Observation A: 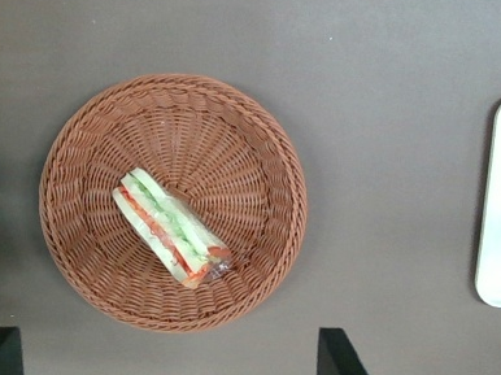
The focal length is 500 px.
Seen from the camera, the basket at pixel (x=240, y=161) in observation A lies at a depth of 0.584 m.
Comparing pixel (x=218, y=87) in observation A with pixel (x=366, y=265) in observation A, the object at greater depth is pixel (x=366, y=265) in observation A.
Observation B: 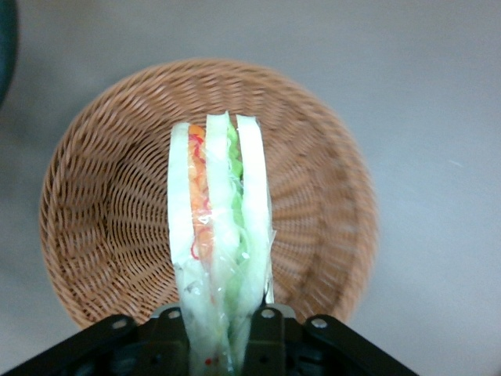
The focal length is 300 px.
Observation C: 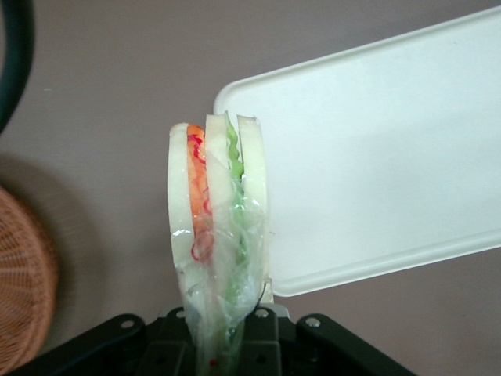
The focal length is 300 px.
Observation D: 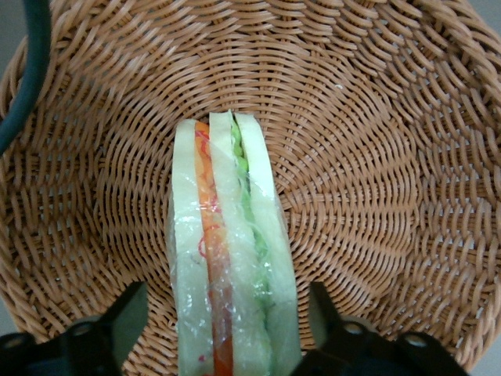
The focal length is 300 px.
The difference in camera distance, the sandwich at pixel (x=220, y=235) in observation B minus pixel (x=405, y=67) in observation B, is -0.178 m.
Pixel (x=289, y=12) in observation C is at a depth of 0.347 m.
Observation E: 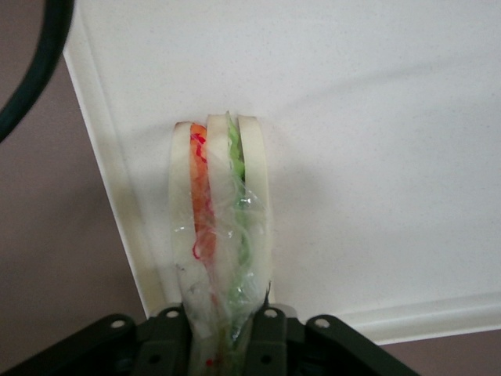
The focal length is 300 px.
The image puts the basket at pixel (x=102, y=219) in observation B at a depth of 0.305 m.
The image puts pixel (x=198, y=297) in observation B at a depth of 0.114 m.
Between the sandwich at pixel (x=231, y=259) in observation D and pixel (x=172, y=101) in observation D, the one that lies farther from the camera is pixel (x=172, y=101) in observation D.
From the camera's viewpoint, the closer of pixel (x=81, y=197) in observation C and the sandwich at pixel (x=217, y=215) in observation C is the sandwich at pixel (x=217, y=215) in observation C.
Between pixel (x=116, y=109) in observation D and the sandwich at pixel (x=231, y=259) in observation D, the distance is 0.127 m.
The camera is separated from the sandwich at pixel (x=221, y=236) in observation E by 0.132 m.
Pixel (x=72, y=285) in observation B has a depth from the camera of 0.275 m.
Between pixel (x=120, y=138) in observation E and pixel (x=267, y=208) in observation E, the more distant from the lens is pixel (x=120, y=138) in observation E.
